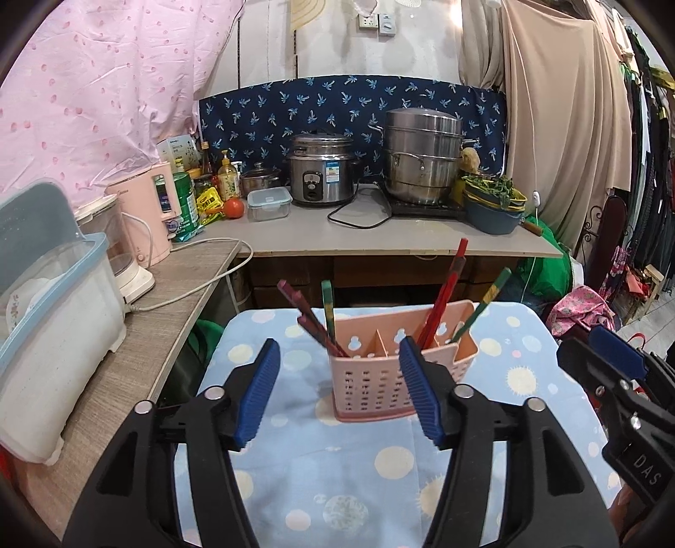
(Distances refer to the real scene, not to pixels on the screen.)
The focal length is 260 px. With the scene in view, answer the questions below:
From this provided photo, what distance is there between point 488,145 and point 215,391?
127.9 cm

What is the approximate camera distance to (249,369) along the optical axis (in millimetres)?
89

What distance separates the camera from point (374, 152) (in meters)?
1.09

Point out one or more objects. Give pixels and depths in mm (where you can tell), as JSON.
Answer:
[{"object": "stacked steel steamer", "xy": [424, 154], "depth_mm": 730}, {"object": "navy patterned cloth", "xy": [337, 106], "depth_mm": 951}, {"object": "pink sheet", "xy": [84, 84]}, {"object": "clear food box", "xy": [269, 203]}, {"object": "pink perforated utensil holder", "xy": [379, 380], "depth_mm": 266}, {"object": "grey worktop", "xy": [400, 240], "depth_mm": 706}]

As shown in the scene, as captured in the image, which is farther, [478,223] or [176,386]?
[478,223]

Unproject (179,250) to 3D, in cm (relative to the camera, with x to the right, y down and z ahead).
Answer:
(-44.5, -6.4, 62.8)

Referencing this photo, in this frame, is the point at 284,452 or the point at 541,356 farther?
the point at 541,356

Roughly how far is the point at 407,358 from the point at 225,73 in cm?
142.1

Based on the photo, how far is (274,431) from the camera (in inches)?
11.99

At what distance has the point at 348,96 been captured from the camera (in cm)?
92.5

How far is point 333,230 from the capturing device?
2.496ft

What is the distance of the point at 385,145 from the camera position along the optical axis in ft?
2.66

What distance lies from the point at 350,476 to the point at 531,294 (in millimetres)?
1056

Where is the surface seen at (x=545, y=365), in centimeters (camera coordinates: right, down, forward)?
(39.2, 17.4, 35.0)

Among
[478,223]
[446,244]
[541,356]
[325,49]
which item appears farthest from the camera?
[325,49]

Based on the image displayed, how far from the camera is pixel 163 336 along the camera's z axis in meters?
0.36

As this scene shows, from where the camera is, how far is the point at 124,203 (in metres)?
0.45

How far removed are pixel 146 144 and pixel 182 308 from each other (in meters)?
0.72
